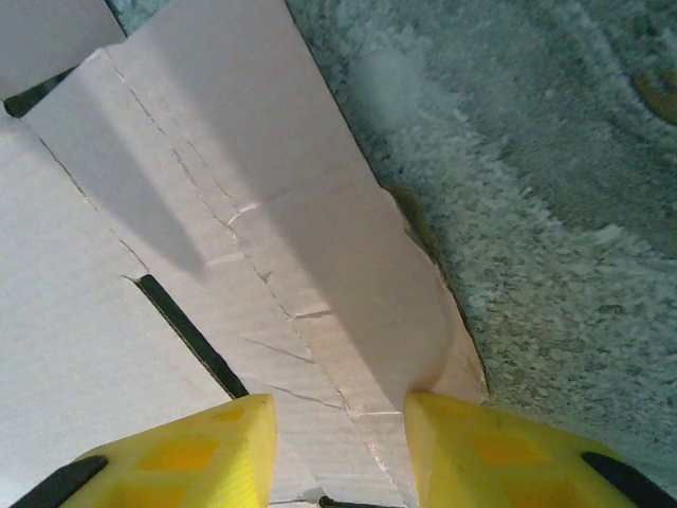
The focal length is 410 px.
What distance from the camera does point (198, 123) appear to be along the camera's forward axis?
75 mm

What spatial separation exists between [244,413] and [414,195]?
52 millimetres

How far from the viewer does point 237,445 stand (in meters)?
0.067

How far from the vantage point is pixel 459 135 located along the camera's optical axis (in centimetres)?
6.2

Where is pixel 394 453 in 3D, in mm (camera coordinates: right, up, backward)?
(14, -50, -103)

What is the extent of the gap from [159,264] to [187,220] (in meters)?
0.018

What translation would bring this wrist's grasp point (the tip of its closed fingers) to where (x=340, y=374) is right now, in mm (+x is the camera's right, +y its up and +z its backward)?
(-1, 8, -2)

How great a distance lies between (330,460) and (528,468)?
0.069 meters

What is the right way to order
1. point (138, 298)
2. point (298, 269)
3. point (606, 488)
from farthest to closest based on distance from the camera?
1. point (138, 298)
2. point (298, 269)
3. point (606, 488)

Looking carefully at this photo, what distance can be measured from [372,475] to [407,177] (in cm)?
8.4

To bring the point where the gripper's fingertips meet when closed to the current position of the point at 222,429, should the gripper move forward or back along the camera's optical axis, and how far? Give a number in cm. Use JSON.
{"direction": "back", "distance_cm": 2.0}

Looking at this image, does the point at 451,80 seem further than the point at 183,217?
No

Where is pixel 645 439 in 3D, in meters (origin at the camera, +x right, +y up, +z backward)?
(0.054, -0.033, -0.072)

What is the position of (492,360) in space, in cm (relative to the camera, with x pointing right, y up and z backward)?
(2.9, -2.0, -7.9)

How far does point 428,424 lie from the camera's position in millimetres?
77

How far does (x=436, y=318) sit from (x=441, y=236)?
0.016 m

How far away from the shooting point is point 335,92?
0.068 meters

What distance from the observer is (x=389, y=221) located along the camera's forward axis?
7.2cm

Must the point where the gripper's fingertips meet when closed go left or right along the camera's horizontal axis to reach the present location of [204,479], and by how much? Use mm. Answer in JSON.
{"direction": "left", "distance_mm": 20}

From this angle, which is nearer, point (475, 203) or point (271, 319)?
point (475, 203)

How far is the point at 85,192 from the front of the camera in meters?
0.095

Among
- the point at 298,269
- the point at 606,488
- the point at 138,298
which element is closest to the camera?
the point at 606,488

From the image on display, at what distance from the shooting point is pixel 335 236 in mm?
77

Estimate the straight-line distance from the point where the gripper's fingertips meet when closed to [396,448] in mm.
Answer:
20

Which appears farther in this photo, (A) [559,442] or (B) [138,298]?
(B) [138,298]

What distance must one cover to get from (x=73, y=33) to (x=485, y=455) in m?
0.107

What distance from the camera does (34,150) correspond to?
0.094 m
